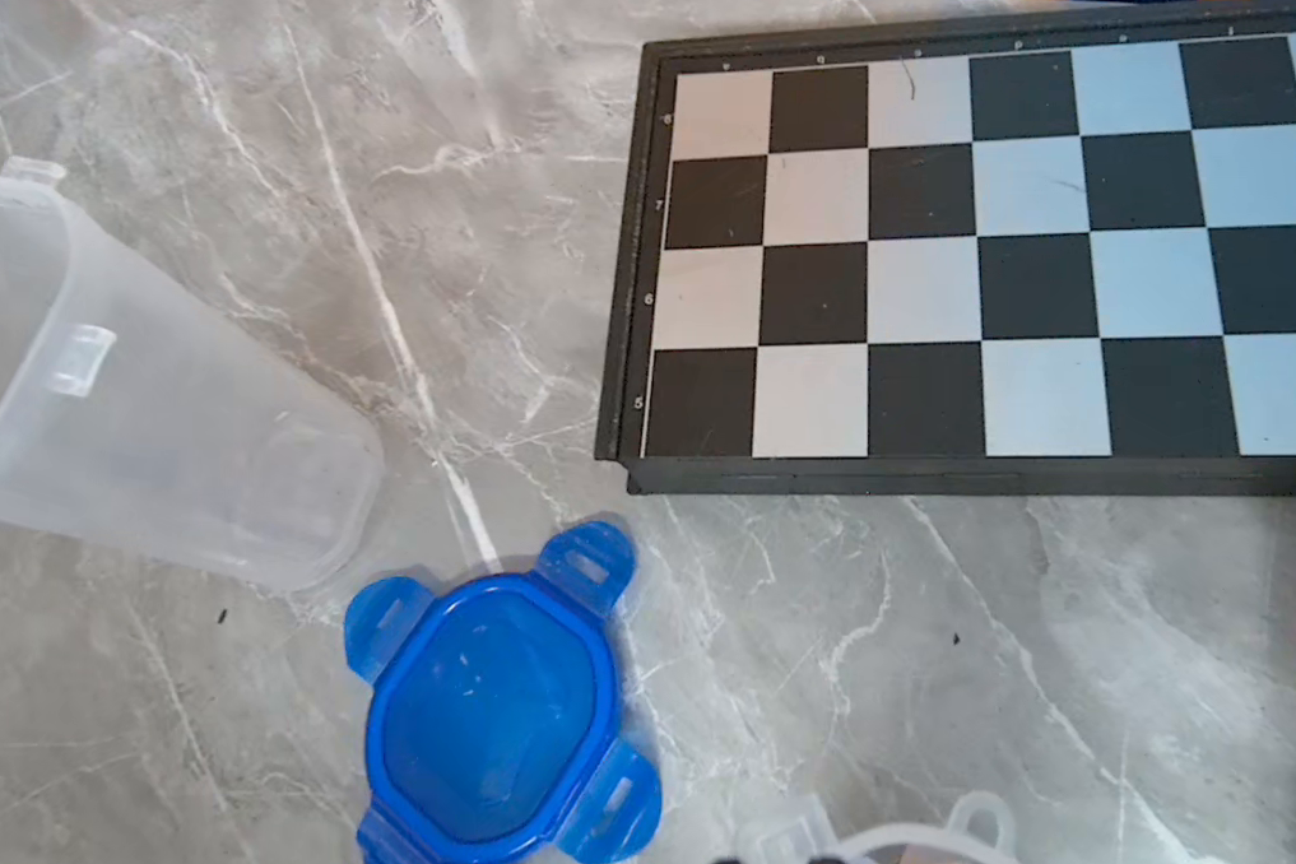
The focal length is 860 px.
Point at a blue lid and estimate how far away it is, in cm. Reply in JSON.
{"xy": [502, 769], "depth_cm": 27.2}
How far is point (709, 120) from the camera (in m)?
0.315
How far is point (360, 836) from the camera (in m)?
0.274
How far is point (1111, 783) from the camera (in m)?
0.256
